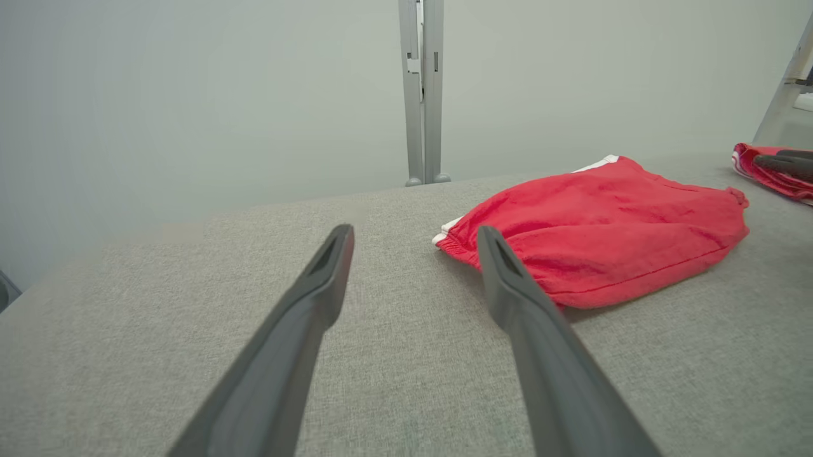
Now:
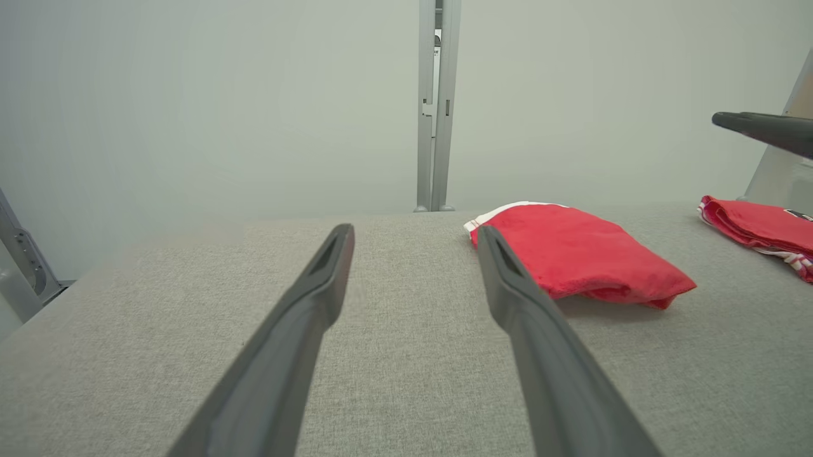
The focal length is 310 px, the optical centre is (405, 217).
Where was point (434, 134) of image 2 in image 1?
[422, 97]
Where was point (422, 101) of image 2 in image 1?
[406, 56]
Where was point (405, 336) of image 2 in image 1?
[416, 353]
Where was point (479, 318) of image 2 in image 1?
hidden
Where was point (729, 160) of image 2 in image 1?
[739, 105]
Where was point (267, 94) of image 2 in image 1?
[224, 60]
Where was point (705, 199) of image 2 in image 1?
[739, 147]
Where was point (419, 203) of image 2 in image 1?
[412, 174]
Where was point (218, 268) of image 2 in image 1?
[173, 277]
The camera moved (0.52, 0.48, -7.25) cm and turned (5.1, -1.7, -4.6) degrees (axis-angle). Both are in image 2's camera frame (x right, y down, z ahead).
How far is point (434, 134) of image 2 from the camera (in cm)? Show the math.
In image 1: (422, 97)
Lens distortion: small
With the camera's turn undone = (422, 97) rotated by (-5.1, 1.7, 4.6) degrees = (439, 130)
Shift in x = 439 - 434 = 5 px, too small to triangulate
Depth by eye ≈ 73.6 cm
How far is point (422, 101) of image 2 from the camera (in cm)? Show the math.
In image 1: (406, 56)
Lens distortion: small
With the camera's turn undone = (406, 56) rotated by (-5.1, 1.7, 4.6) degrees = (426, 90)
Shift in y = 90 - 101 = -11 px
Pixels from centre = 90 - 217 = -127 px
Depth = (focal length * move down - pixels from centre * move ahead) / shift = (310 * 0.48 - (-127) * (-7.25)) / (-11) = (148.8 - 920.75) / (-11) = -771.95 / (-11) = 70.2 cm
